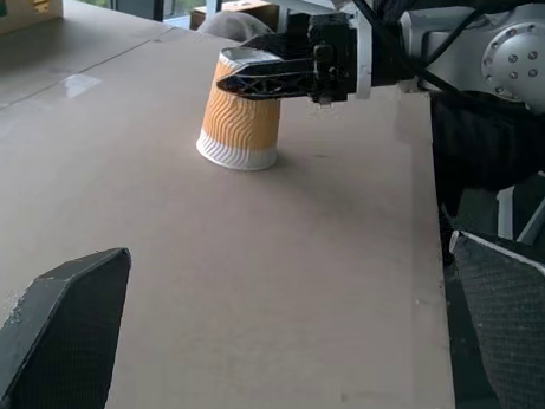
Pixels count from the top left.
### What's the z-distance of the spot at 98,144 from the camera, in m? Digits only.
0.393

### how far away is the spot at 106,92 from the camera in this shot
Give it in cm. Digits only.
48.2

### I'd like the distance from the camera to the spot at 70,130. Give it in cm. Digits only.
40.5

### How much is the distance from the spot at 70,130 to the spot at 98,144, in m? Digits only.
0.035

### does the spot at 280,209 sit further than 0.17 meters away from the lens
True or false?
true

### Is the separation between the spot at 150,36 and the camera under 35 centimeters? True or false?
false

